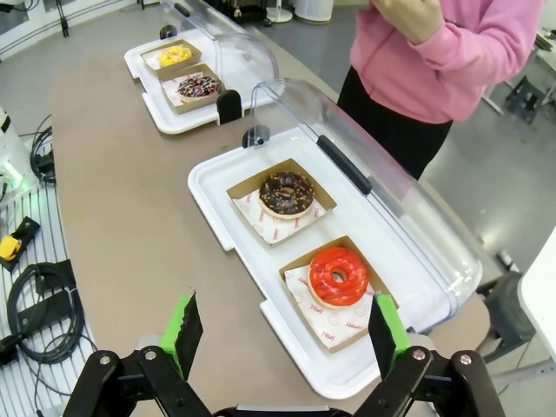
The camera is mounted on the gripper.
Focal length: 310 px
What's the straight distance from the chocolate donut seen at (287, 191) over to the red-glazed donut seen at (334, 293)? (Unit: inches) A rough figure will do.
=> 8
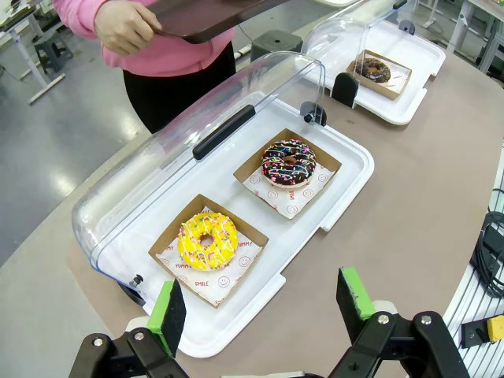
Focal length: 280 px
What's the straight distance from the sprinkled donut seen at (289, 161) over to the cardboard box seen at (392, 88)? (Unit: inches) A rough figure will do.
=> 14
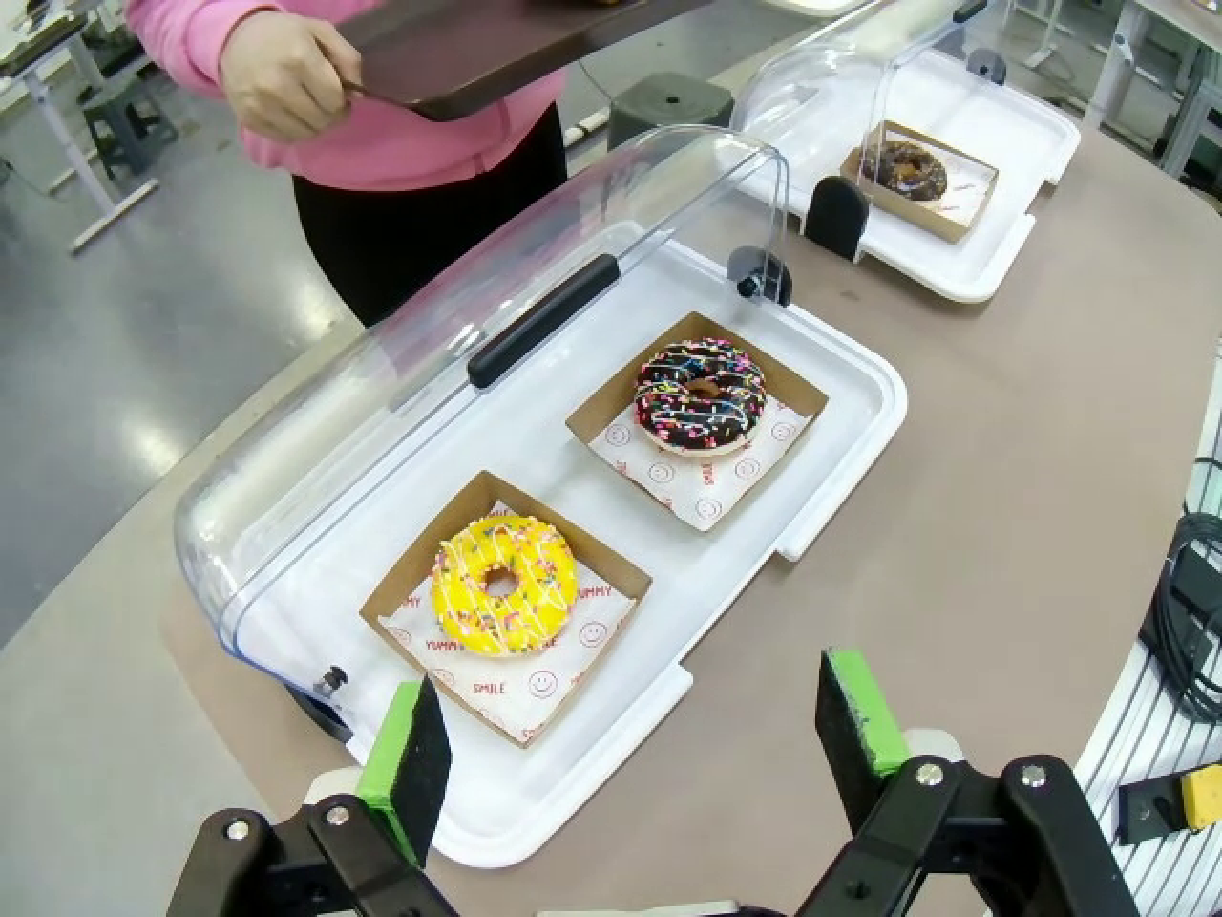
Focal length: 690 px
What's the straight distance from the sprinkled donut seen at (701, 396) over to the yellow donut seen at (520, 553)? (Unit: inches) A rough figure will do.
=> 7
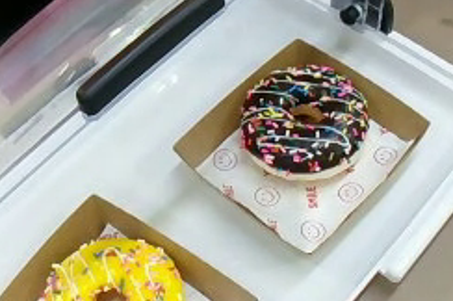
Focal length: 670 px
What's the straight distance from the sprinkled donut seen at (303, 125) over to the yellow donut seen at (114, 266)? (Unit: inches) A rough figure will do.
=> 6
